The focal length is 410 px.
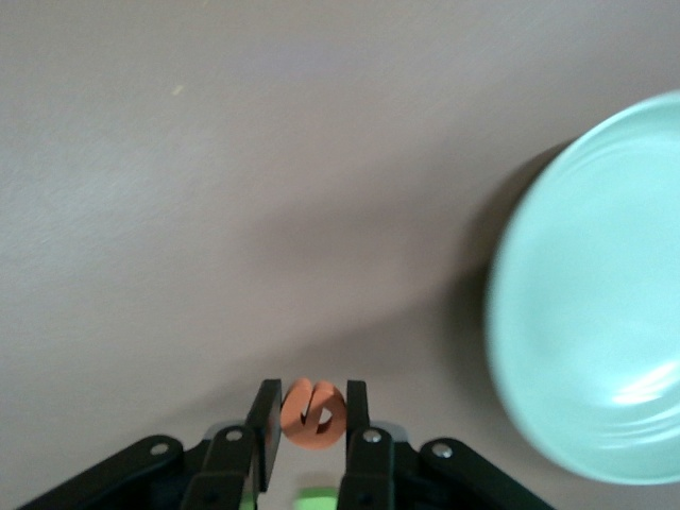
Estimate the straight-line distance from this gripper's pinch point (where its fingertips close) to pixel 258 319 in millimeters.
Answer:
58

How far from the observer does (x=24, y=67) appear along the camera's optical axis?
0.176 metres

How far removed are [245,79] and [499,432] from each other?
8.98 inches

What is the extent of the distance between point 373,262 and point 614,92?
154mm

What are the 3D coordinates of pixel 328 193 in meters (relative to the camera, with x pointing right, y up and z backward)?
(-0.007, 0.030, -0.200)

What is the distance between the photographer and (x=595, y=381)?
227 millimetres

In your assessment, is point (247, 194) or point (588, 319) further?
point (588, 319)

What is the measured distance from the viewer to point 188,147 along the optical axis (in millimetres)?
189

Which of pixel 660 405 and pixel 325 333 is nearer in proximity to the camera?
pixel 325 333

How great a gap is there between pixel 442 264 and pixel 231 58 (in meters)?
0.141

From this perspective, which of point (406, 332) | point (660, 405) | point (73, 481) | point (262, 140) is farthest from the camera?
point (660, 405)

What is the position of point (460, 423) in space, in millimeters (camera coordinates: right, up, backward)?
(65, -92, -225)

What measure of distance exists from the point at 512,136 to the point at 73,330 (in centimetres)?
23.5

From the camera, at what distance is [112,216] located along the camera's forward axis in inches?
7.42

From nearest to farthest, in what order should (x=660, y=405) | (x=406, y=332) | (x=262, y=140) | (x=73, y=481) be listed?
(x=73, y=481) → (x=262, y=140) → (x=406, y=332) → (x=660, y=405)

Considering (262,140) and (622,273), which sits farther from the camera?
(622,273)

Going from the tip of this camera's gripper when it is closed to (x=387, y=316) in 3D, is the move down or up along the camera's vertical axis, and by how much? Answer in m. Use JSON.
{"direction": "up", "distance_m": 0.029}

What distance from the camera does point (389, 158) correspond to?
0.660ft

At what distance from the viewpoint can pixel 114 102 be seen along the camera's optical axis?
0.182 meters

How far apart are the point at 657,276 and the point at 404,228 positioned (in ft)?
0.475

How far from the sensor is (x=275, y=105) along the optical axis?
0.628 ft

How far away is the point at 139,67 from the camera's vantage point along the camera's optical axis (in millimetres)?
182

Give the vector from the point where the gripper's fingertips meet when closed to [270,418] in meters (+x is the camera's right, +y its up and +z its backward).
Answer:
(-0.013, 0.006, 0.028)

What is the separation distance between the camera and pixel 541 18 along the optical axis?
0.662 ft

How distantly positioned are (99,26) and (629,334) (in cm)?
30.6

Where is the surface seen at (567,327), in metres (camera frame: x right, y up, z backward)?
(0.121, -0.038, -0.220)

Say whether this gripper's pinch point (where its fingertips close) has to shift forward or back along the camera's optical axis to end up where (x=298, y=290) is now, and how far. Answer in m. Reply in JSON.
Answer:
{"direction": "forward", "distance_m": 0.040}
